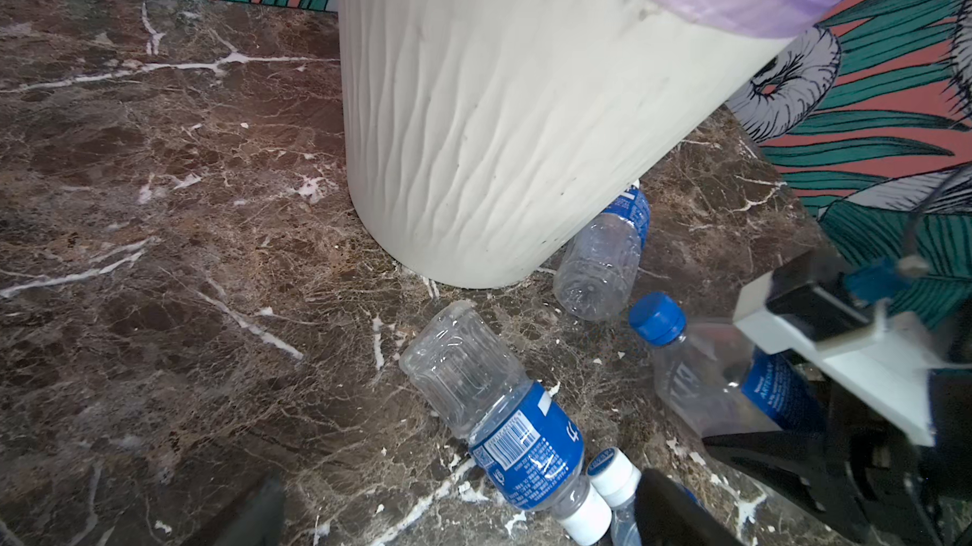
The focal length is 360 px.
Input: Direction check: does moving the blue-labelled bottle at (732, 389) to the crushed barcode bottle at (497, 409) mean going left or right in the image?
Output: left
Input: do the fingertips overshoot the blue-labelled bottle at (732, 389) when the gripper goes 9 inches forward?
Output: yes
